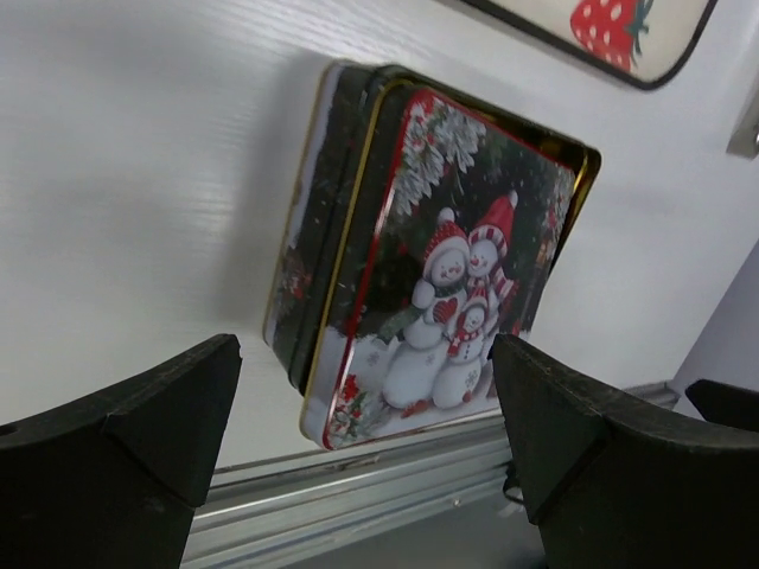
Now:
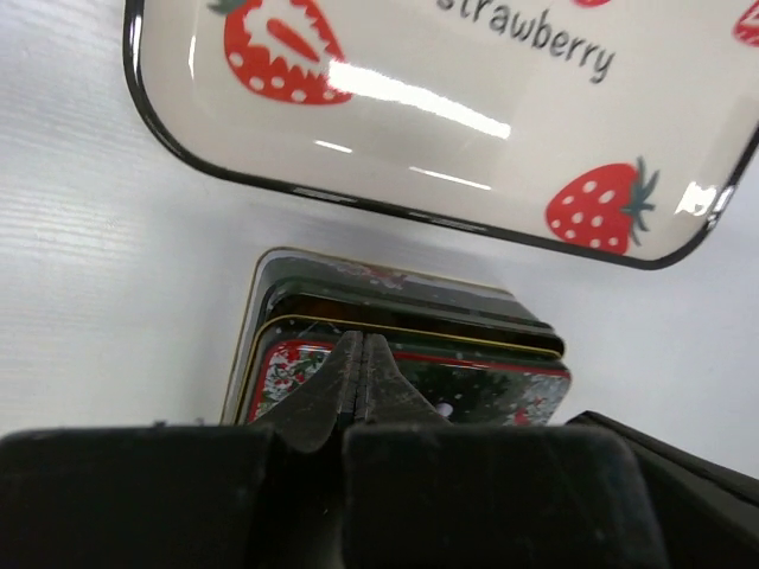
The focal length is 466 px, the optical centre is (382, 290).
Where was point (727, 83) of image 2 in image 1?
out of view
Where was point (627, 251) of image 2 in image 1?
[630, 70]
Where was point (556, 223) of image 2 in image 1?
[579, 33]
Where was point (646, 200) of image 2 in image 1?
[644, 21]
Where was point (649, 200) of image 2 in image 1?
[645, 21]
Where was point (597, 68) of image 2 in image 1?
out of view
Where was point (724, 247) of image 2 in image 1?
[688, 81]
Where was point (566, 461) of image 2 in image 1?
on the gripper
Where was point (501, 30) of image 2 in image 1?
out of view
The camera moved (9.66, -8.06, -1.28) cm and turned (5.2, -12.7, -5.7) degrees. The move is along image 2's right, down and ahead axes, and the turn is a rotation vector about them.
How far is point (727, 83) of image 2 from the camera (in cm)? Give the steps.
In image 1: out of view, so can't triangulate
Depth ~ 28.0 cm
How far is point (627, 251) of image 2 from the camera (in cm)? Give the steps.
In image 1: (630, 70)
Lens distortion: small
With the camera's turn undone = (630, 70) rotated by (-5.2, 12.7, 5.7) degrees = (792, 122)
Parallax in x = 792 - 627 = 165 px
Pixels from centre = 792 - 382 = 410 px
Depth = (focal length * move right - pixels from centre * move ahead) / parallax = (466 * 9.66 - 410 * (-1.28)) / 165 = (4501.56 - (-524.8)) / 165 = 5026.36 / 165 = 30.5 cm
